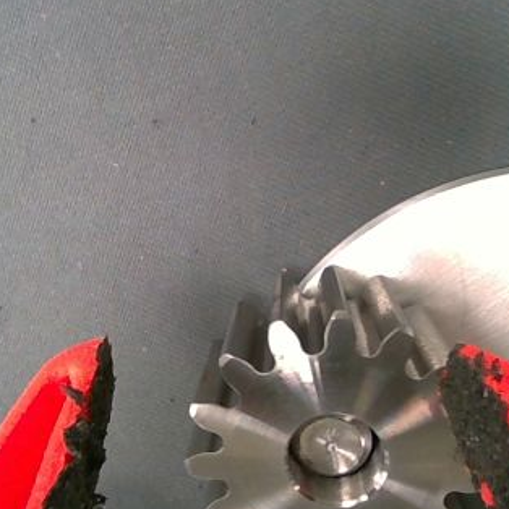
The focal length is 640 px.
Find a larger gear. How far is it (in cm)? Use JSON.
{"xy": [328, 467], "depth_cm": 10.1}
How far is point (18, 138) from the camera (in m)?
0.12
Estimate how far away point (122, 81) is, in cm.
11.7
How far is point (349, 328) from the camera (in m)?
0.09
